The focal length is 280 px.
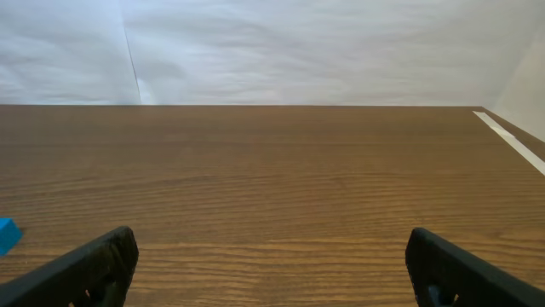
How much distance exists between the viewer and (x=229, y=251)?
30.3cm

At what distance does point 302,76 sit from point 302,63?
27mm

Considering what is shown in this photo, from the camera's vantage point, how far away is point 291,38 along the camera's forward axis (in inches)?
21.77

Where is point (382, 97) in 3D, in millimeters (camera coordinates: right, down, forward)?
(256, -135, 638)

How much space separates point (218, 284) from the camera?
0.888 ft

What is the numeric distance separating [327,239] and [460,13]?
1.743 feet

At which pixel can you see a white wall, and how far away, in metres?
(298, 51), 0.568 metres

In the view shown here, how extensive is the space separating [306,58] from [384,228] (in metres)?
0.383

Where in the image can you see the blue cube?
(7, 234)

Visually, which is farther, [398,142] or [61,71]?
[61,71]

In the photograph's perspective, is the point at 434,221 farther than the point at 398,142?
No

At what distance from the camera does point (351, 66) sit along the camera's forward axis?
0.590 metres

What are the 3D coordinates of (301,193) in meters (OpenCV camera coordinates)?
(0.041, 0.051, 0.385)

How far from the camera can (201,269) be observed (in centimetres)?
28.4

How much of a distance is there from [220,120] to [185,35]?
177 mm

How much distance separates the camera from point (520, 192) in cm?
40.1

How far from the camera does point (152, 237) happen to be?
12.41 inches

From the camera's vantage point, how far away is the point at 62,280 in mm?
68
